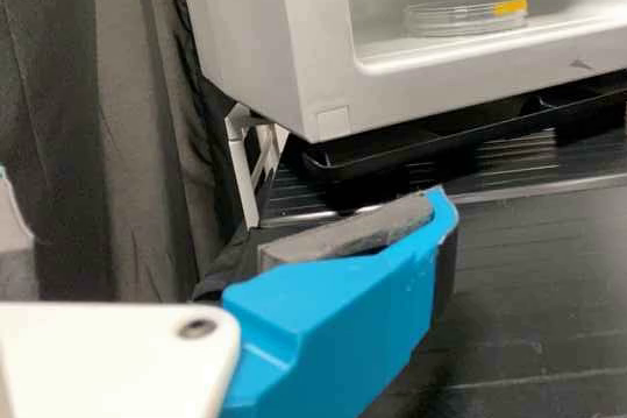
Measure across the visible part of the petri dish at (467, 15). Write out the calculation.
Actual size ~ 9.7 cm
Edges: (405, 21), (526, 13)
Apparent size = sqrt((526 - 405)**2 + (21 - 13)**2) = 121 px
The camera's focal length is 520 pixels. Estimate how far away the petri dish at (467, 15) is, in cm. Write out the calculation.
Depth = focal length * actual size / apparent size = 520 * 9.7 / 121 = 41.7 cm
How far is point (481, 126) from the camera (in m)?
0.35
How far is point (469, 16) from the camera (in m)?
0.41
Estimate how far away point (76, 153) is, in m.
0.74
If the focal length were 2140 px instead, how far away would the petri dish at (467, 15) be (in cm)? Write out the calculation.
Depth = focal length * actual size / apparent size = 2140 * 9.7 / 121 = 171.6 cm
